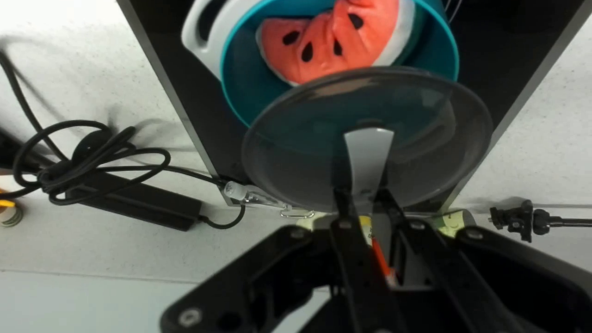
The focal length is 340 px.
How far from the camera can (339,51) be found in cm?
19.5

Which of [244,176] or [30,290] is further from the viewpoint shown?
[30,290]

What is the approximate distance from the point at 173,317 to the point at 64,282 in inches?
21.63

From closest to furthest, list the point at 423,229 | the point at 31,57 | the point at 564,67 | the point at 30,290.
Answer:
the point at 423,229 < the point at 564,67 < the point at 31,57 < the point at 30,290

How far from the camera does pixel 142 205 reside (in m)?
0.459

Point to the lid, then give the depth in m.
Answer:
[296, 143], 0.154 m

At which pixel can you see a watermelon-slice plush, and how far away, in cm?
[323,46], 19.4 cm

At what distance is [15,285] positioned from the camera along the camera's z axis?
1.676 feet

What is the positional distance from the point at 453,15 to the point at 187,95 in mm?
217

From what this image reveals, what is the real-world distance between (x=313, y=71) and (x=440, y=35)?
74 mm

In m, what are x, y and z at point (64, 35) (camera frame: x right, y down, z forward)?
(-0.179, -0.102, 0.262)

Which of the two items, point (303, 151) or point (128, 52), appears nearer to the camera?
point (303, 151)

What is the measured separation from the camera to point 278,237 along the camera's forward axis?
0.387 feet

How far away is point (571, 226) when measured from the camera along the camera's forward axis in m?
0.474

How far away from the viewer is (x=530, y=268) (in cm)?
10.1

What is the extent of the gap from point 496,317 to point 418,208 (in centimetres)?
40.1

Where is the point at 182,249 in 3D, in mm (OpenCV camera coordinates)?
(-178, 128, 525)

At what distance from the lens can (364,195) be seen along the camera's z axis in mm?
168

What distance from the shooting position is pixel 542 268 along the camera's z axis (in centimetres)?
10.0
